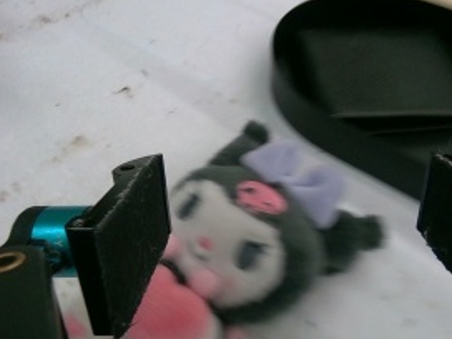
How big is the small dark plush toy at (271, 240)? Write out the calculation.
True size ≈ 6.2 cm
Edges: (207, 165), (309, 285)
Apparent size = √((309 − 207)² + (285 − 165)²) = 157 px
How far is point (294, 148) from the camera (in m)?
0.157
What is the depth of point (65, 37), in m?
0.281
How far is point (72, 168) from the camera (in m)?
0.207
